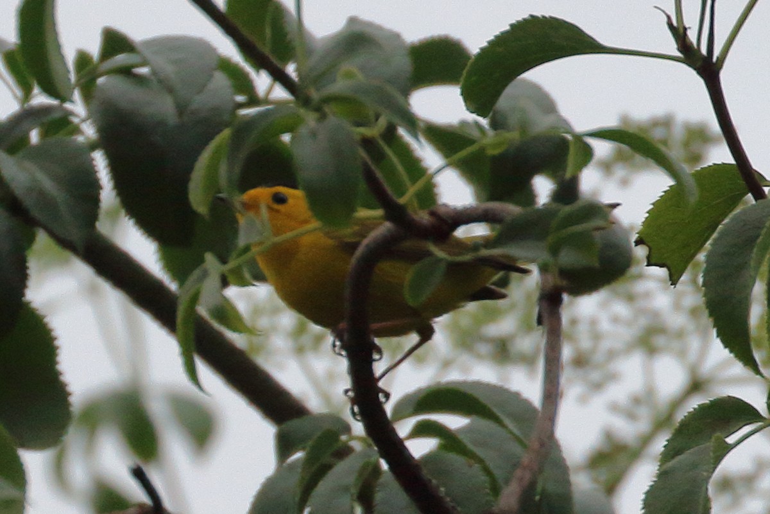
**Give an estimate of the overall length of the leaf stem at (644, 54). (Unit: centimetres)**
2.9 centimeters

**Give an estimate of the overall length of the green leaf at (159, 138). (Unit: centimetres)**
7.6 centimeters

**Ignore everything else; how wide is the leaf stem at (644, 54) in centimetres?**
0.2 centimeters

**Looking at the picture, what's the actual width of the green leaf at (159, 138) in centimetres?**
4.6 centimeters

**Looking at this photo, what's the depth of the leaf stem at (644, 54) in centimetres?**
53.7 centimeters

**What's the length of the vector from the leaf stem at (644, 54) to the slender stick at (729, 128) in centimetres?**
4.3 centimeters

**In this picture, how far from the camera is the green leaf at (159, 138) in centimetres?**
59.2 centimeters

